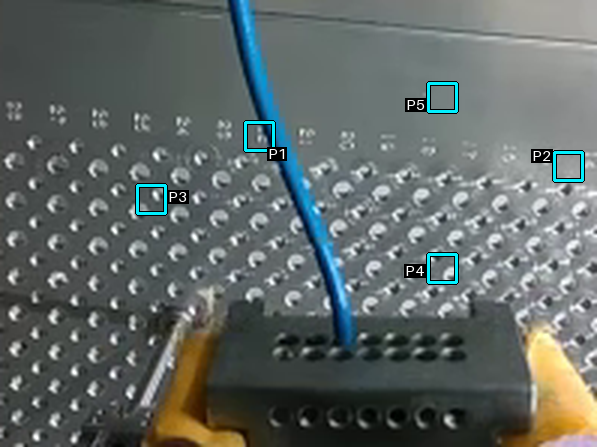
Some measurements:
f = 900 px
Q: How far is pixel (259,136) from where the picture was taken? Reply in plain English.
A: It's roughly 0.441 m from the lens.
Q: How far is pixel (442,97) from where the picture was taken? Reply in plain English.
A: I'd say 0.430 m.
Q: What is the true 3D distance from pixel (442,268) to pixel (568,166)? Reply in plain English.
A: 0.080 m
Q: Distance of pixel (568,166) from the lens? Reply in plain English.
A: Roughly 0.437 m.
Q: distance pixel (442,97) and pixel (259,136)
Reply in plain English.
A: approx 0.090 m
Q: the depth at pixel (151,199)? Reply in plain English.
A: Maybe 0.453 m.
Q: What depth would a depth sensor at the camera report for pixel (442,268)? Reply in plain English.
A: Roughly 0.456 m from the viewpoint.
